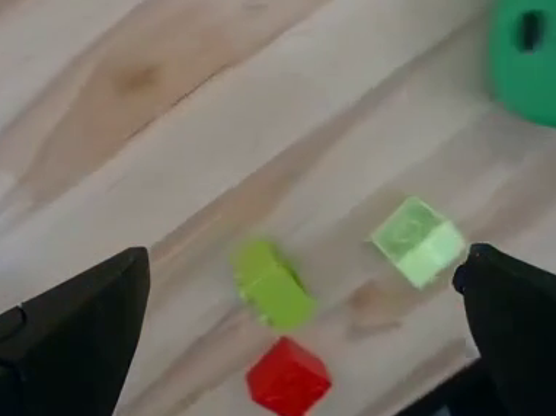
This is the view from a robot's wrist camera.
Question: Which way, up or down in the image, would the lime green block located at (x=419, y=242) have to slide to end up at the red block located at (x=290, y=378)?
Answer: Down.

Question: Hey, quick question: would the red block located at (x=290, y=378) be too wide for the gripper if the fingers open to 0.06 m?
Answer: No.

Question: To put the red block located at (x=290, y=378) where the lime green block located at (x=419, y=242) is, should it go right or left in the photo?
Answer: Right.

Question: Fingers open to 0.018 m. Is the lime green block located at (x=419, y=242) narrow enough for them?
Answer: No.

